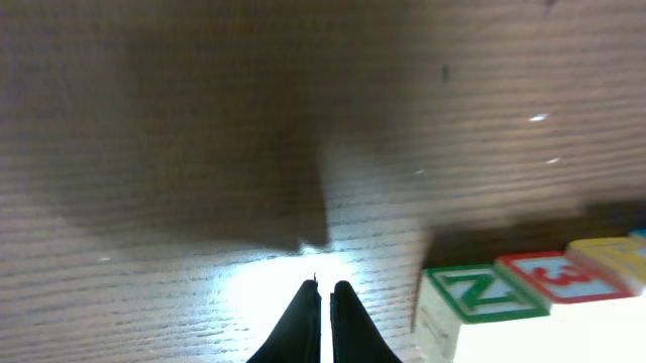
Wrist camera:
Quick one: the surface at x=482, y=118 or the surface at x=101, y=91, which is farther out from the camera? surface at x=482, y=118
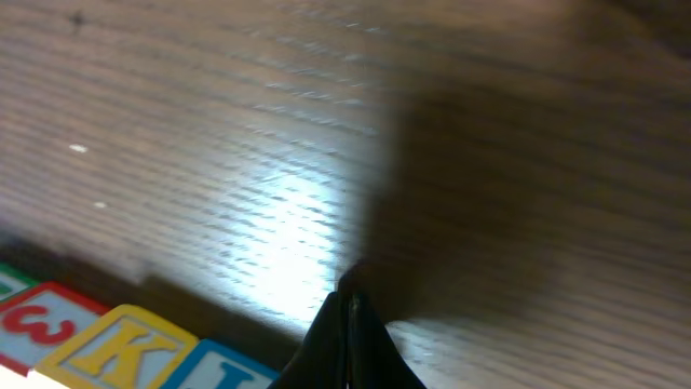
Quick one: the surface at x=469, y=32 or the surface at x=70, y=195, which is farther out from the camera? surface at x=70, y=195
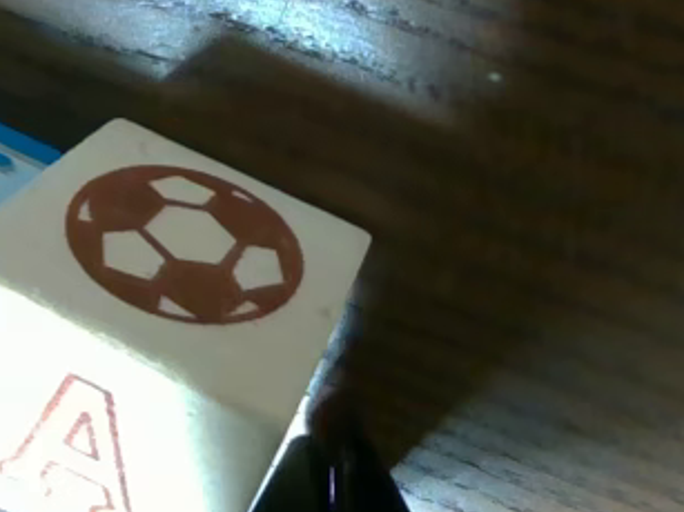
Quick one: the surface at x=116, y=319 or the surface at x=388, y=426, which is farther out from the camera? surface at x=388, y=426
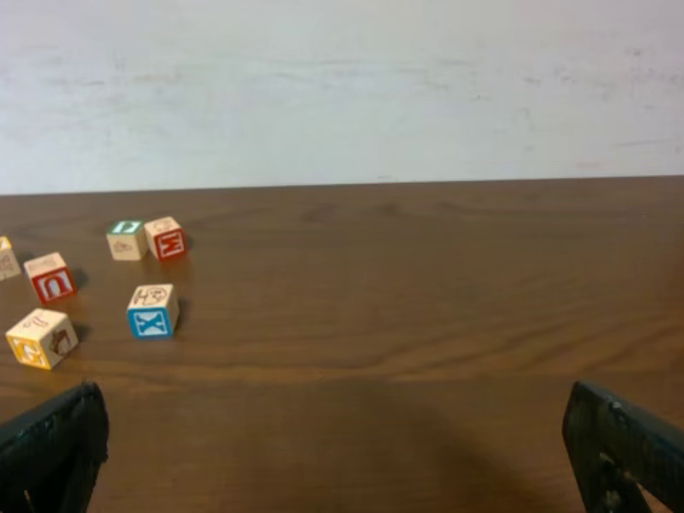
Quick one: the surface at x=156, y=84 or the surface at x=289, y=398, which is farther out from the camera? surface at x=156, y=84
